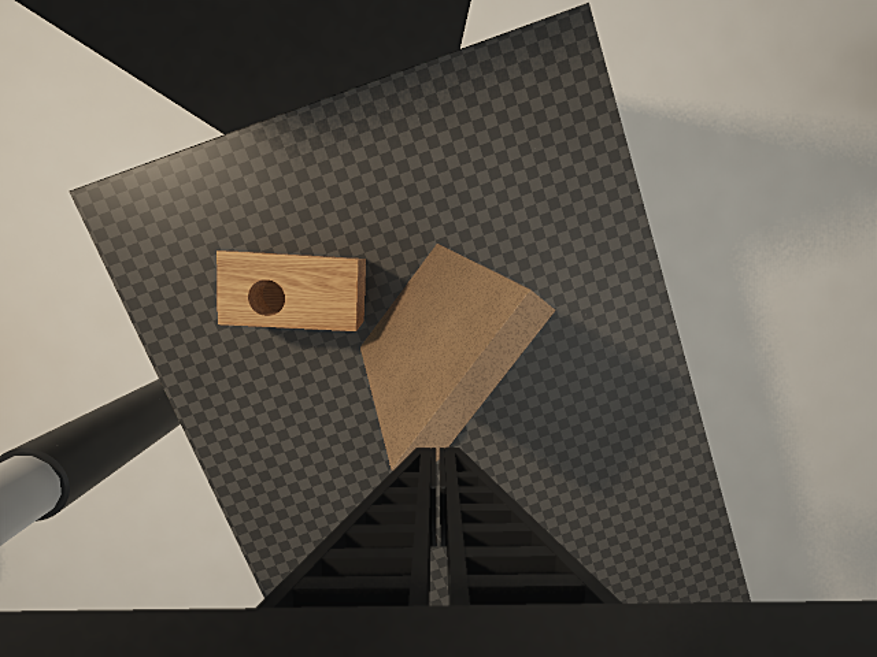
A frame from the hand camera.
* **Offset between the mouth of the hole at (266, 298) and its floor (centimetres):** 4
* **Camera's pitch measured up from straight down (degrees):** 9
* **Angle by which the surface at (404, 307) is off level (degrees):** 76
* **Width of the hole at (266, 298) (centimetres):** 4
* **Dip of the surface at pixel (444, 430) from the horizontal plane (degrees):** 14
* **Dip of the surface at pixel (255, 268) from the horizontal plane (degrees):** 0
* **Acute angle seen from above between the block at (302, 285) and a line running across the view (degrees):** 3
